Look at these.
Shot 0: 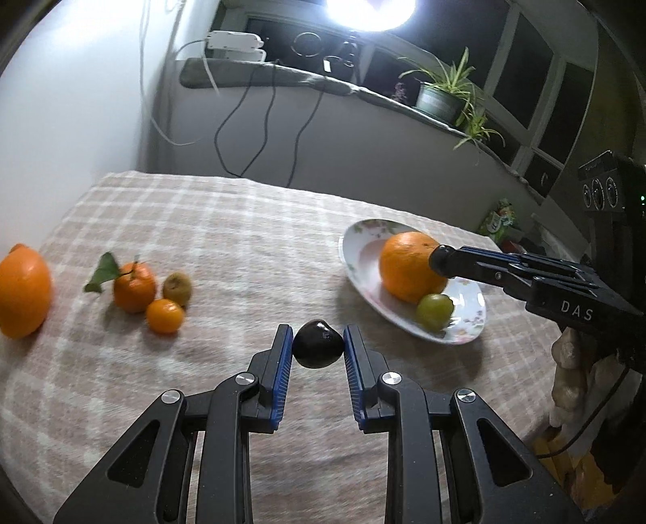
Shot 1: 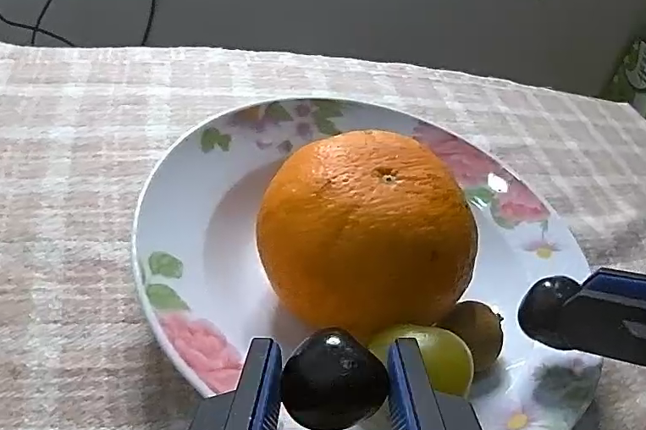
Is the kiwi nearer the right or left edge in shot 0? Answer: Left.
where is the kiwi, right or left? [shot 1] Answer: Right.
